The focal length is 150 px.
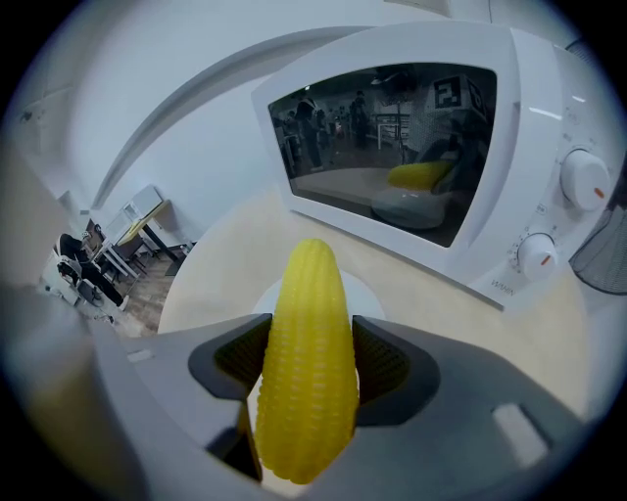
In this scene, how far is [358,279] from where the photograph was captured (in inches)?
7.23

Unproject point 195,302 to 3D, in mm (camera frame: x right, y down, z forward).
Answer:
(-206, 101, 207)

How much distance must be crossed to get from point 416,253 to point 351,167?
0.14 meters

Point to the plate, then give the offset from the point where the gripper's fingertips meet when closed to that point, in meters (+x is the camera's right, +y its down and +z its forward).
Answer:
(358, 297), offset (0.060, 0.010, 0.058)

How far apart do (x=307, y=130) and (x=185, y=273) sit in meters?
0.36

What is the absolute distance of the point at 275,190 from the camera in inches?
18.87

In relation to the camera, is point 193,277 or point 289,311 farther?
point 193,277

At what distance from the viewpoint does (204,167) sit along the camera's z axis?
39.96 inches

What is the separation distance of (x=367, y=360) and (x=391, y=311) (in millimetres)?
109

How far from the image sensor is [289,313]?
0.253ft

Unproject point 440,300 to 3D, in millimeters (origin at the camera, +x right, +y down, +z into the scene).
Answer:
(158, 70, 144)

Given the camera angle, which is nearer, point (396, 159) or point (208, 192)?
point (396, 159)

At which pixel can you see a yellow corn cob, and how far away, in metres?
[306, 362], 0.061 metres

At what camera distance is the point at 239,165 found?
40.51 inches

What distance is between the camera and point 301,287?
87 mm

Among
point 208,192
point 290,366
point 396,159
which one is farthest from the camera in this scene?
point 208,192

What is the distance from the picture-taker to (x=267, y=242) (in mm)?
284

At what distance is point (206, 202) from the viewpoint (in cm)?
125.3

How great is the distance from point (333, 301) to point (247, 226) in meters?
0.32
